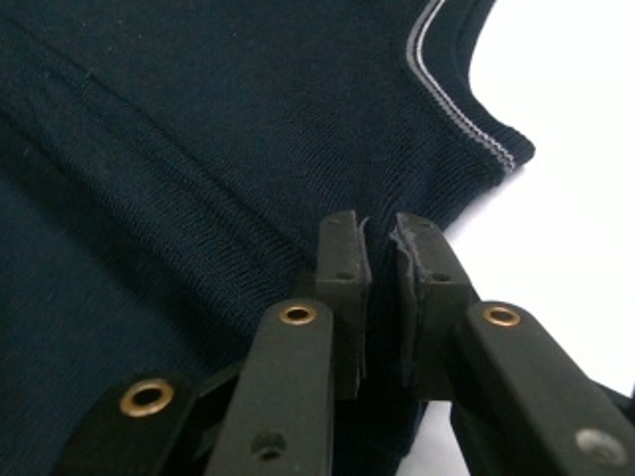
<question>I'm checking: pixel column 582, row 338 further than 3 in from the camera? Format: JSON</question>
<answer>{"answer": true}</answer>
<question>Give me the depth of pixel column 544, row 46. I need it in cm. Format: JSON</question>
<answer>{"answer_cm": 21.5}</answer>
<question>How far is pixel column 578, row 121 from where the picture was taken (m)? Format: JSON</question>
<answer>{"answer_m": 0.182}</answer>
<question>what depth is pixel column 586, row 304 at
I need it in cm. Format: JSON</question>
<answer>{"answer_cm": 13.3}</answer>
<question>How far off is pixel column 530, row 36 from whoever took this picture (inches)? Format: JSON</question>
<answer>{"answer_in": 8.7}</answer>
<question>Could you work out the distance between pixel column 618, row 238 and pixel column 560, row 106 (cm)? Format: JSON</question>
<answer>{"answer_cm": 7.3}</answer>
